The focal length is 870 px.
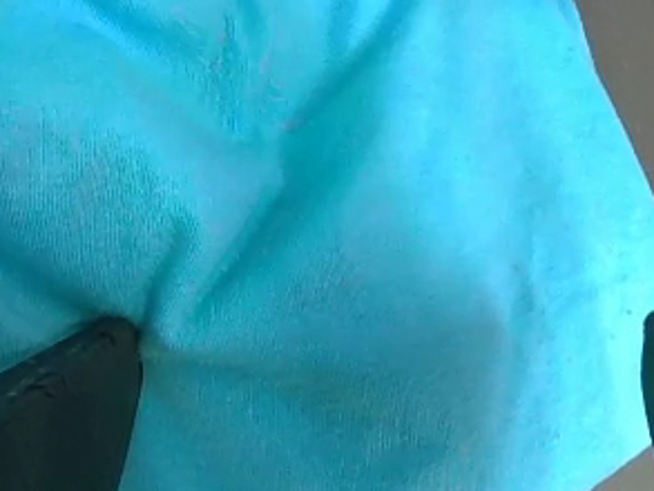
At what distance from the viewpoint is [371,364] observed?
0.527 feet

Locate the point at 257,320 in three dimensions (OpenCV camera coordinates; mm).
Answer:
(-12, 13, 155)

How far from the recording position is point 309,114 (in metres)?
0.17

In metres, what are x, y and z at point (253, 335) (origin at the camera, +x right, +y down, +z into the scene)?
(-0.013, 0.016, 0.154)

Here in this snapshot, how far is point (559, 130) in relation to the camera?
195mm

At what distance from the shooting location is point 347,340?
159 mm

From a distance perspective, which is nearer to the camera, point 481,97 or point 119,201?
point 119,201

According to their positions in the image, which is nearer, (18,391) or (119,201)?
(18,391)

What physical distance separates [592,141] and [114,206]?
0.11m

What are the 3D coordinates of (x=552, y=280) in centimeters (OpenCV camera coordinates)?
(4.8, 0.7, 18.3)

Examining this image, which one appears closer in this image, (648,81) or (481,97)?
(481,97)

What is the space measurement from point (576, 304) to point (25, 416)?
119 millimetres

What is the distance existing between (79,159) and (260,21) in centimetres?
4.6

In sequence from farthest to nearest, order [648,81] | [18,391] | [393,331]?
[648,81] → [393,331] → [18,391]

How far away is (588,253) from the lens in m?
0.19

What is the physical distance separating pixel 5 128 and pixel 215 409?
5.9 centimetres

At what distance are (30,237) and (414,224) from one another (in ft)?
0.23

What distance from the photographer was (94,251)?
143 mm

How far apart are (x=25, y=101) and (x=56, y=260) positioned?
0.03m

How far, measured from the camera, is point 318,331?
0.517 feet

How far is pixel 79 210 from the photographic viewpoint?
5.53 inches

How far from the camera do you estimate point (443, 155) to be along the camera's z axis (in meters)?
0.17

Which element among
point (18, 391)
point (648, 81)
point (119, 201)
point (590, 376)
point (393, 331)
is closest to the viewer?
point (18, 391)
